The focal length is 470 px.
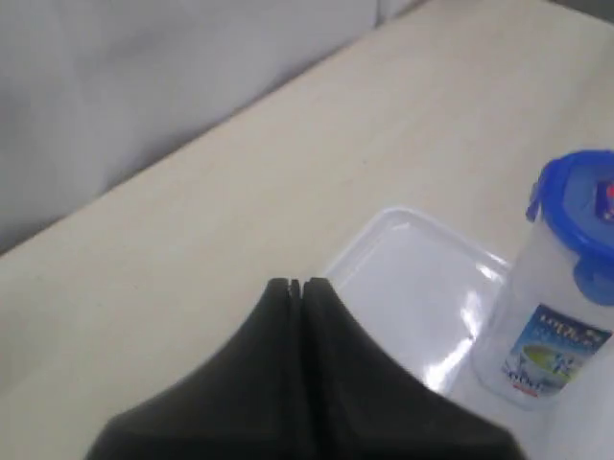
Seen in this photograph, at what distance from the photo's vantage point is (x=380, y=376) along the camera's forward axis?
2.84 inches

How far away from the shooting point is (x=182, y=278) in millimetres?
425

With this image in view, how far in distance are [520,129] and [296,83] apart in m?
0.288

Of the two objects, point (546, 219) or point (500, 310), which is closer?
point (546, 219)

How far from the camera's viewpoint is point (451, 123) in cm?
58.3

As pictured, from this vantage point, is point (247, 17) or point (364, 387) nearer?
point (364, 387)

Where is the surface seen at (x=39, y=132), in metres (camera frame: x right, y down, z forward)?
(-0.231, -0.066, 0.416)

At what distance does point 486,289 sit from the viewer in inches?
16.38

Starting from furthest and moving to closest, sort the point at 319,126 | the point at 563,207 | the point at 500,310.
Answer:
the point at 319,126
the point at 500,310
the point at 563,207

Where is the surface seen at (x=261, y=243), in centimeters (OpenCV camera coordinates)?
(-4.2, 3.4, 45.2)

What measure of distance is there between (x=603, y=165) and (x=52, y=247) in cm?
44.7

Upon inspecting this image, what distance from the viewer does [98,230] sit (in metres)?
0.461

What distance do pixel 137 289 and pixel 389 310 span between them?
219 mm

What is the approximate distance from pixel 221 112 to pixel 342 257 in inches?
10.23

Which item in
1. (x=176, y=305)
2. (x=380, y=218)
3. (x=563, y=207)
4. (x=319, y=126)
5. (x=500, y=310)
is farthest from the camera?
(x=319, y=126)

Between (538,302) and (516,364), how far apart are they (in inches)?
2.52

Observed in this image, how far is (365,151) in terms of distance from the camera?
545mm

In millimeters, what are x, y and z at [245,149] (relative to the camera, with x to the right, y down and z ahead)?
(-70, -69, 545)

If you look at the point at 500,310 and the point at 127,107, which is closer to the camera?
the point at 500,310

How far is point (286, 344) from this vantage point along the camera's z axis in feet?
0.271

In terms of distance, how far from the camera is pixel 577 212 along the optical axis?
24.6 centimetres

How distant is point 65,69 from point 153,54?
0.087m

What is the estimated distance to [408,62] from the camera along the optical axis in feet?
2.225
